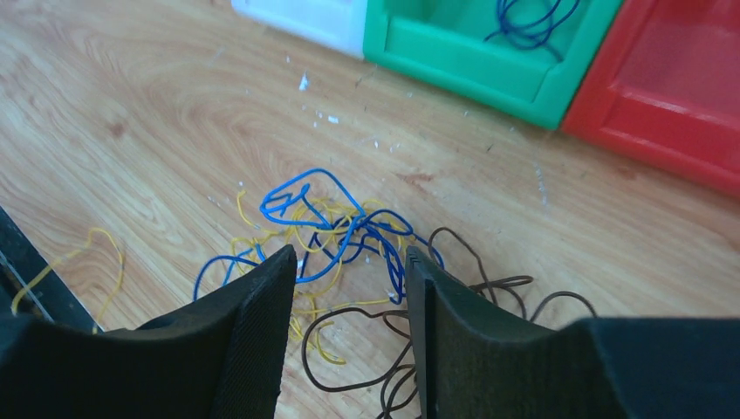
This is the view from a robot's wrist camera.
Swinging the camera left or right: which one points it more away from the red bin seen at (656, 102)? Left.
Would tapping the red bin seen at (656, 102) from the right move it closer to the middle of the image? Yes.
